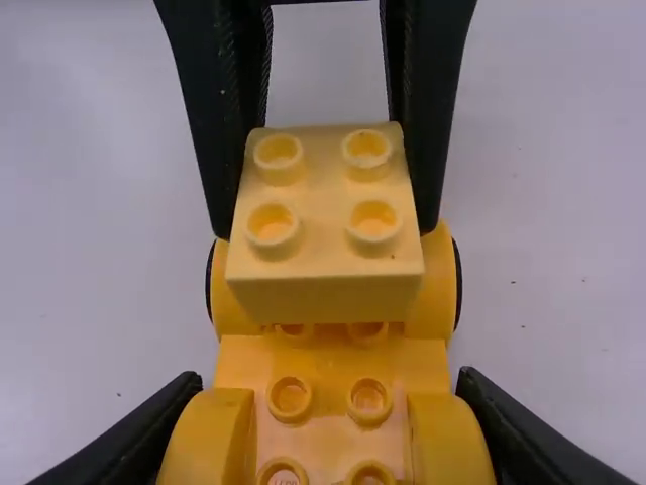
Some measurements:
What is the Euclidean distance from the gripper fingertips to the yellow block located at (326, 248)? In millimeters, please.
45 mm

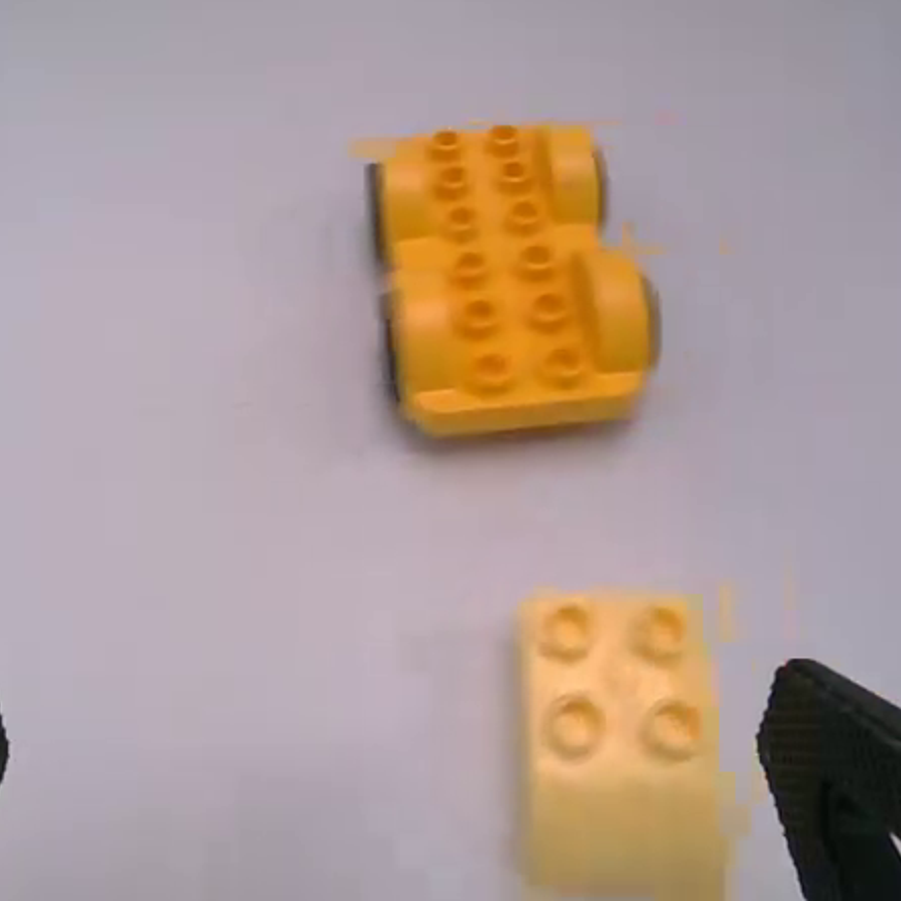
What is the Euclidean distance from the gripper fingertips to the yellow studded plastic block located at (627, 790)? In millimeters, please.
57 mm

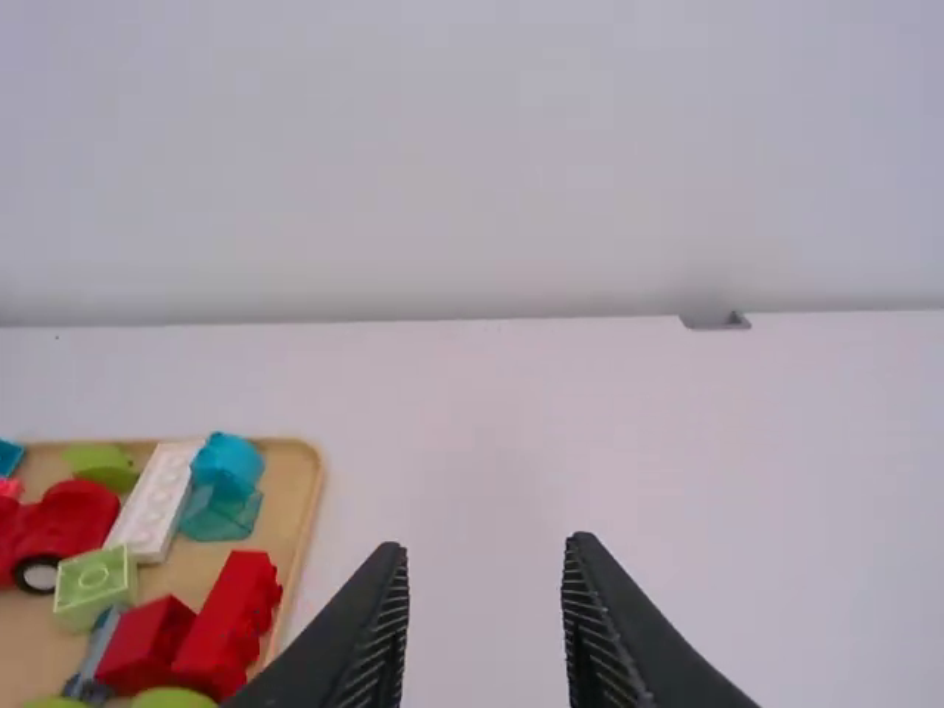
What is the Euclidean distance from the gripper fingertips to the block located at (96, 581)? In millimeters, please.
291 mm

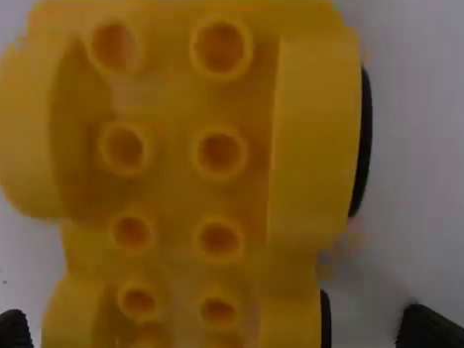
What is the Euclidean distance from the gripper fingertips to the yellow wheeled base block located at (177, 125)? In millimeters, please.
55 mm

